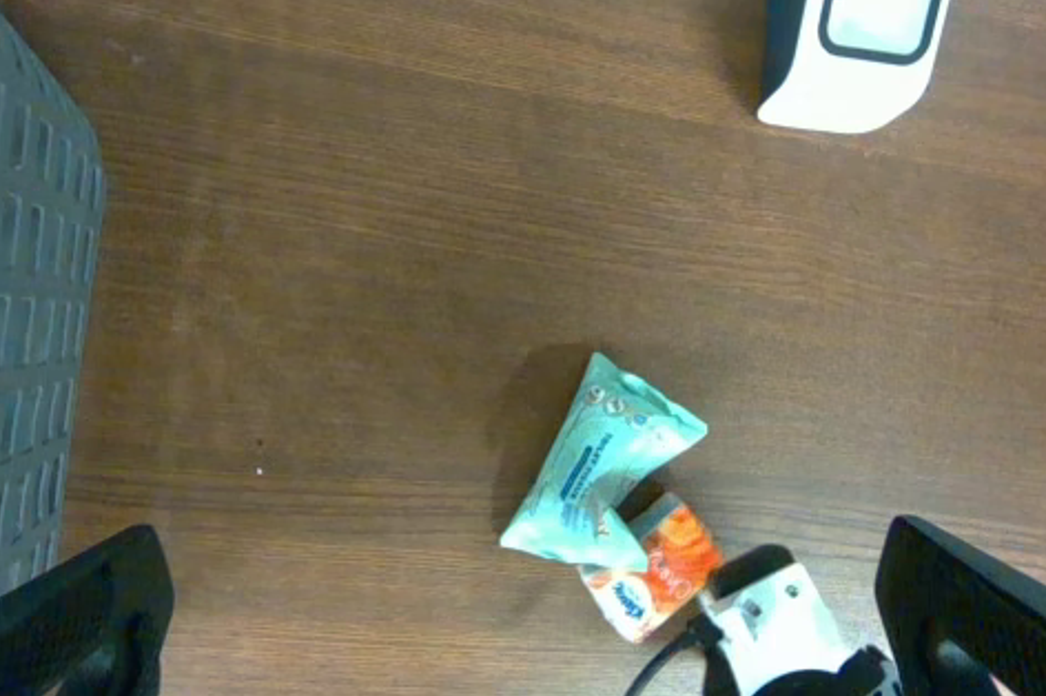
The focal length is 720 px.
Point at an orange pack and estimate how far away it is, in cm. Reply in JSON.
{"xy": [639, 595], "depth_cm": 42.0}
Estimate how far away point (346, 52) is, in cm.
42.9
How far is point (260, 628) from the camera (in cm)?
40.4
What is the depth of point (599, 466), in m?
0.41
